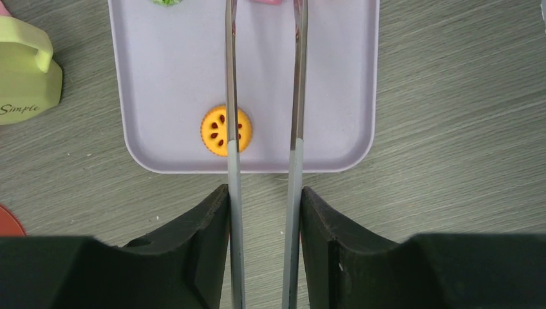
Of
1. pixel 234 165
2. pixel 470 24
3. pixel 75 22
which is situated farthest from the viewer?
pixel 75 22

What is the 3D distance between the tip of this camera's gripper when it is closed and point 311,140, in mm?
114

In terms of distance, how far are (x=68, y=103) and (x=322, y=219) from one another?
28.0 cm

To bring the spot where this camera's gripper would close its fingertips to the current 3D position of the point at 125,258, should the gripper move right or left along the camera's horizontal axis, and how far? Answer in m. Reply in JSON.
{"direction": "left", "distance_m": 0.020}

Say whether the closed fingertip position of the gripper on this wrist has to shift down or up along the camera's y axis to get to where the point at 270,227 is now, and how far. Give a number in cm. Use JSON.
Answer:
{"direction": "down", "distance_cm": 5.0}

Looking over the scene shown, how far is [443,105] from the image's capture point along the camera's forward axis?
239mm

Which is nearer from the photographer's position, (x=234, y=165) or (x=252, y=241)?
(x=234, y=165)

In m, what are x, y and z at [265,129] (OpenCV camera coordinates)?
(-0.004, -0.026, 0.252)

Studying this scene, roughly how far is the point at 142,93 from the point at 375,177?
22.6 cm

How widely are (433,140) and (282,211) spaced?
0.493 feet

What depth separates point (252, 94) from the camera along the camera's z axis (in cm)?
24.7

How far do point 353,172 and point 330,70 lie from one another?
0.09 meters

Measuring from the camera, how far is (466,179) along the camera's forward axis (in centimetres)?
24.9

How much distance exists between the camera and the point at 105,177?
0.903 ft

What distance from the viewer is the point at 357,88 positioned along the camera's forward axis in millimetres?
240

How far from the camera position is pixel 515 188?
247 mm

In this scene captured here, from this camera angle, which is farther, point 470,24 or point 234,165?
point 470,24

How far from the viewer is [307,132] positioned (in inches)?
9.81

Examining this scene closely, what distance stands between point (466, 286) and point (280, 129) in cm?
22.4

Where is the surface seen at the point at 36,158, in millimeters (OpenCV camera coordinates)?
(-235, 1, 277)

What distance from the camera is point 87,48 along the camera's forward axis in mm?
253

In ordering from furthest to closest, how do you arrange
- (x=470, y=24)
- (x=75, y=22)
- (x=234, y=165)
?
(x=75, y=22), (x=470, y=24), (x=234, y=165)

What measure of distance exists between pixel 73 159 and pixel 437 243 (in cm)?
32.3

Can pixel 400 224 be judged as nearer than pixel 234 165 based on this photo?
No

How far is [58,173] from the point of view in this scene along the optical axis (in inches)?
10.96

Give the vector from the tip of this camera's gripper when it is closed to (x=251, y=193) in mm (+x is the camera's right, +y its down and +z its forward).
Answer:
(-14, 16, 118)

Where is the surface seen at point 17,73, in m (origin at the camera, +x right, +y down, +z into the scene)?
(-0.186, -0.063, 0.204)
